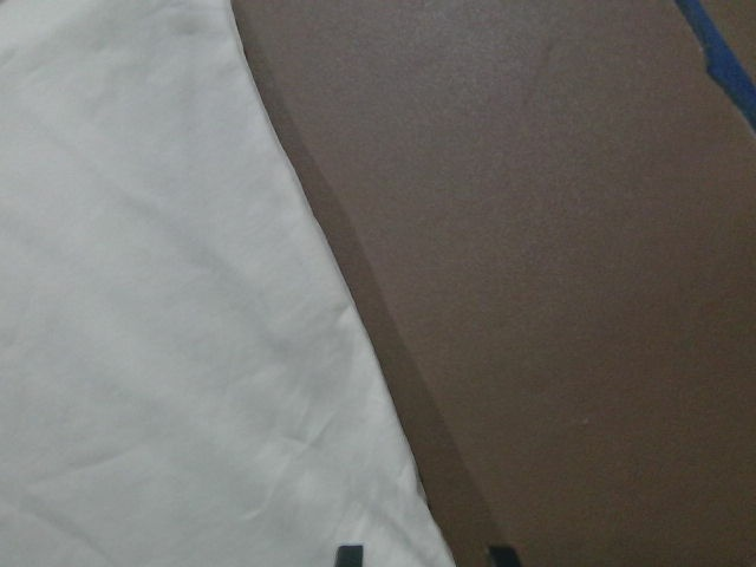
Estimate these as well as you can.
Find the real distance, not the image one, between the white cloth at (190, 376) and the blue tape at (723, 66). Approximately 0.210 m.
